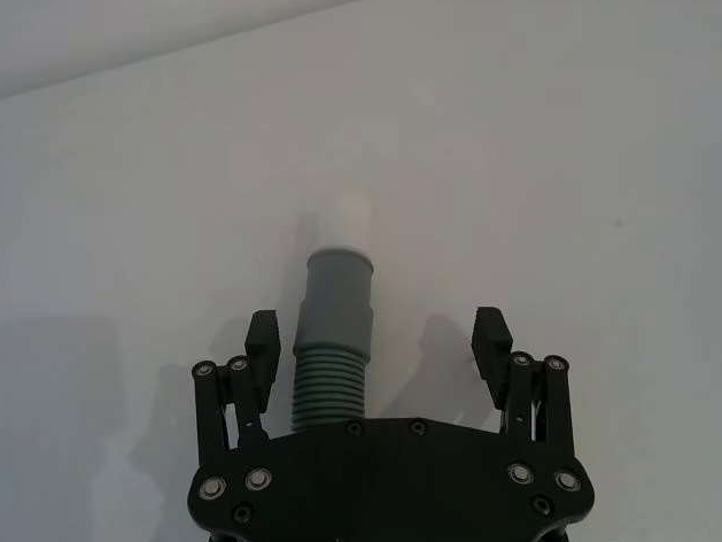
Operator: What's the camera depth reading for the spot at [472, 470]?
Robot: 100 millimetres.
Operator: Where along the depth axis is the spot at [716, 195], counting from the camera?
Robot: 206 millimetres.
Operator: Is the spot at [429, 294] set back farther from the camera than the spot at [677, 110]?
Robot: No.
